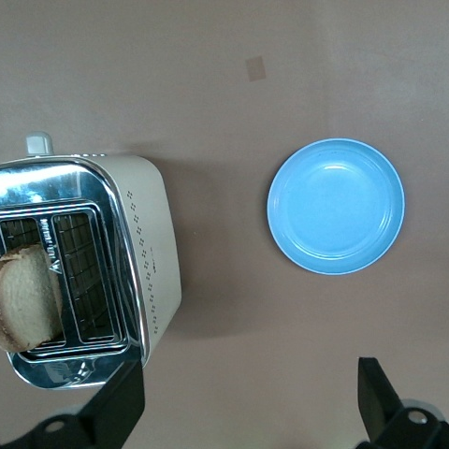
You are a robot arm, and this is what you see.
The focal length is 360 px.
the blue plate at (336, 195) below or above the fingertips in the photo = Above
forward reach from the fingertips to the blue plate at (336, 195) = 38 cm
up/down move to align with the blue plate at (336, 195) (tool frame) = Up by 8 cm
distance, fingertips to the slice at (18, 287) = 30 cm
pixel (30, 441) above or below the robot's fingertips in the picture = Below
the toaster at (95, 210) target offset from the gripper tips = Left by 17 cm, up by 6 cm, forward by 19 cm
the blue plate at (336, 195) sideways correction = Right by 10 cm
